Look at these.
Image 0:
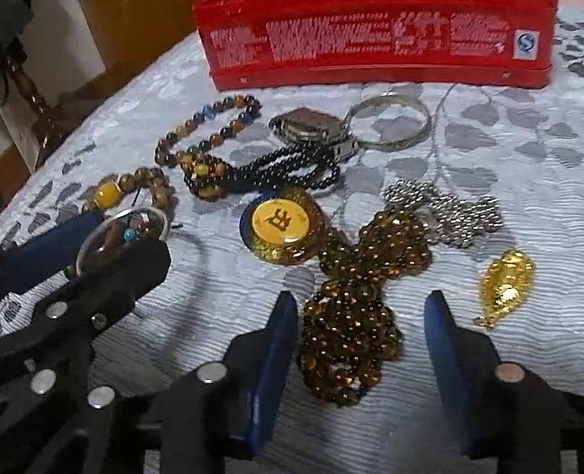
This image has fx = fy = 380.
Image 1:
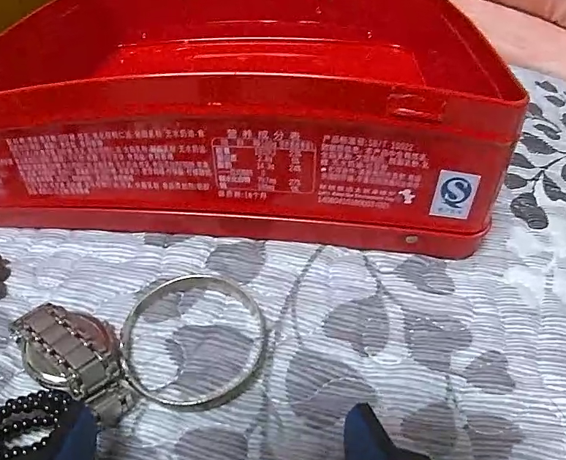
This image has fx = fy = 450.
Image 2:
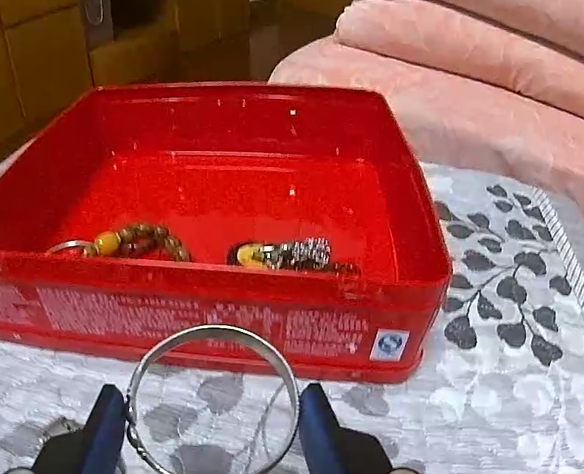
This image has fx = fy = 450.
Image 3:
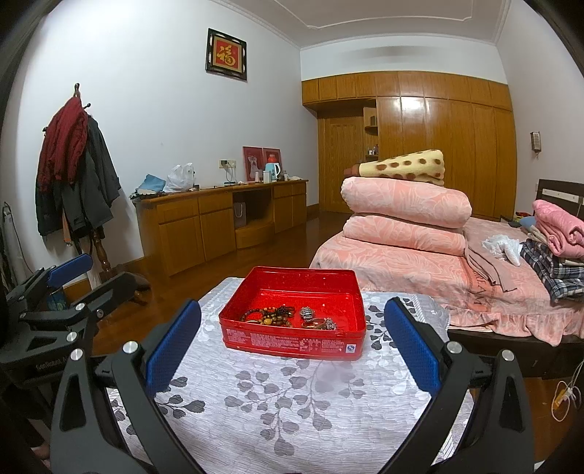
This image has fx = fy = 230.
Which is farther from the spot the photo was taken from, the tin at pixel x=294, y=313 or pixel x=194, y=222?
Pixel x=194, y=222.
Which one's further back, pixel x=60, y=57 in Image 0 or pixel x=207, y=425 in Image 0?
Pixel x=60, y=57 in Image 0.
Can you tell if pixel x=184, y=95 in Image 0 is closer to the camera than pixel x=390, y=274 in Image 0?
No.
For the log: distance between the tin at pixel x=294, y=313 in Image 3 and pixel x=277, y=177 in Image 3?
About 226.7 cm.
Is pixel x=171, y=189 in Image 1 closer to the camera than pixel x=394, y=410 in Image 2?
Yes.
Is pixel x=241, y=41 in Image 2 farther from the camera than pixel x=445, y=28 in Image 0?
Yes.
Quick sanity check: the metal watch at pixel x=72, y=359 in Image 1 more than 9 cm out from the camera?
Yes.
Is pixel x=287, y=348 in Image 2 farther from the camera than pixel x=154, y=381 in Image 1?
Yes.
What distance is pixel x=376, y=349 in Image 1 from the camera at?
About 13.8 cm.
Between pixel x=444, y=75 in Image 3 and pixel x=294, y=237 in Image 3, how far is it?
About 329.8 cm.
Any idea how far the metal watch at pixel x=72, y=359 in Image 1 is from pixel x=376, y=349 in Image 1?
About 9.4 cm.
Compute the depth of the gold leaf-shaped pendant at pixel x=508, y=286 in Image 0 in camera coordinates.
About 11.3 cm.
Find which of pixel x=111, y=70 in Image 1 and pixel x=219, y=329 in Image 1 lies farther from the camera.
Pixel x=111, y=70 in Image 1.
